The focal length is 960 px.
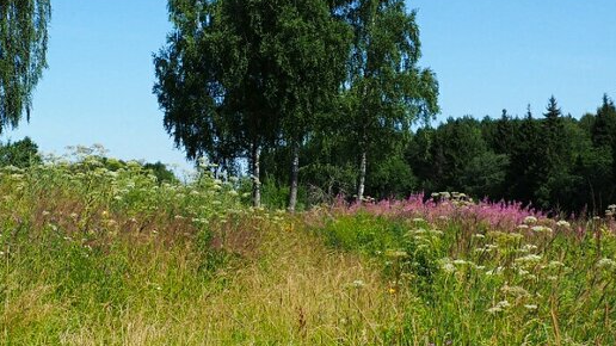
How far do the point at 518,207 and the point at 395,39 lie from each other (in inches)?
661

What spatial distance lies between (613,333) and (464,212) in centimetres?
795

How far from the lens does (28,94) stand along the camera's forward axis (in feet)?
91.9

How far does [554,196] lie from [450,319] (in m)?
52.2

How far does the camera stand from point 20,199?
7.73 m

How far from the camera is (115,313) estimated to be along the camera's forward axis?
19.0 ft

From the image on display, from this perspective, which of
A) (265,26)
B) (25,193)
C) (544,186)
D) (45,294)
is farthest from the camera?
(544,186)

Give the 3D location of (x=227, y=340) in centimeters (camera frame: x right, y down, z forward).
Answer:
(-43, 89, 517)

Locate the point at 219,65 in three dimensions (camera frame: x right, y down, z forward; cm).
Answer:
(-245, -299, 2658)

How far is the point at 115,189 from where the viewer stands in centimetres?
883

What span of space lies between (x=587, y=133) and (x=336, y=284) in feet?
229

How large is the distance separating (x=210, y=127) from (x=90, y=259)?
2268cm

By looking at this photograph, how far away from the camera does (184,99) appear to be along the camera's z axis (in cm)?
2895

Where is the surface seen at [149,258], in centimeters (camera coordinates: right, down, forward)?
(-115, 63, 701)

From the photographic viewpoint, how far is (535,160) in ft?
195

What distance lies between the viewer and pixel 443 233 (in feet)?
26.9

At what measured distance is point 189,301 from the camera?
6228 mm

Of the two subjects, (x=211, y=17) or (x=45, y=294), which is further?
(x=211, y=17)

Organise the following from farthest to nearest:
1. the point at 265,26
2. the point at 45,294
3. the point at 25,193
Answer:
1. the point at 265,26
2. the point at 25,193
3. the point at 45,294

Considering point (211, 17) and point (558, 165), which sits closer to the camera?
point (211, 17)

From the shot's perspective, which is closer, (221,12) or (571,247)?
(571,247)

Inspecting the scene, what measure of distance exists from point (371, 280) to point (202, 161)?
6.35 m

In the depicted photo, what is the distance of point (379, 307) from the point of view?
18.9ft
